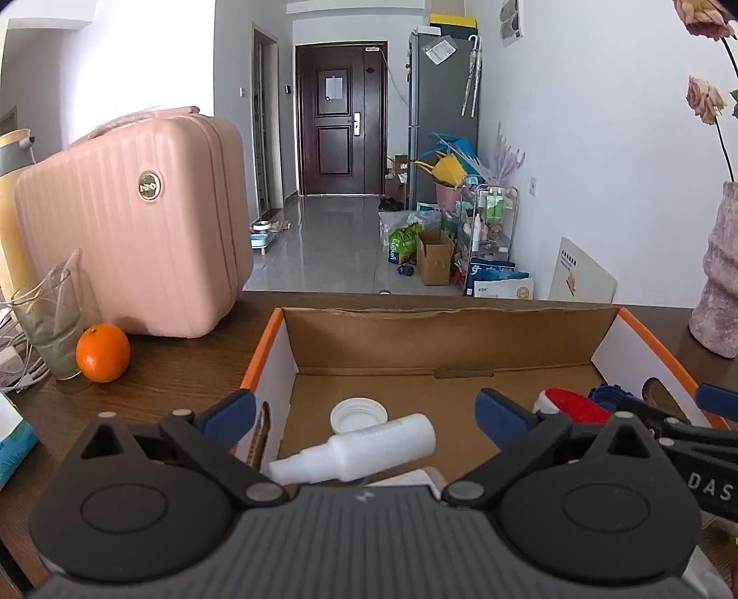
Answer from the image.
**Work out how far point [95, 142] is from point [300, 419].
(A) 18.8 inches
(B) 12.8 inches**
(B)

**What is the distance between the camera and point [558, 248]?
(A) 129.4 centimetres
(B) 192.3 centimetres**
(A)

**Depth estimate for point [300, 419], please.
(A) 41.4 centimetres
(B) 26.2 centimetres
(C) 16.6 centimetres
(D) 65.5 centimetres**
(B)

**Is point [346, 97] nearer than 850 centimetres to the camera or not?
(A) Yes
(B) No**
(A)

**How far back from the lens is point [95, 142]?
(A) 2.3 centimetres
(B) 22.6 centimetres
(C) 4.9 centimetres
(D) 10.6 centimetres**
(B)

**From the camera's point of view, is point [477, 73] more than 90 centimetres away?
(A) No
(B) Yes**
(B)

